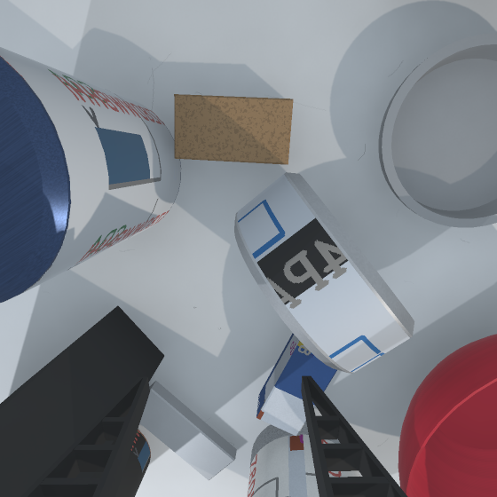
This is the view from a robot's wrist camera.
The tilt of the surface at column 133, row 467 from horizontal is 90 deg.
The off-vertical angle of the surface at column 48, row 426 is 0 deg.
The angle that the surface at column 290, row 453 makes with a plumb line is 0 deg.
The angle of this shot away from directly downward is 15 deg.
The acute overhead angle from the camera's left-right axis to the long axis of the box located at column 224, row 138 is 3 deg.
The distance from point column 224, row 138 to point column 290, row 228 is 0.07 m.
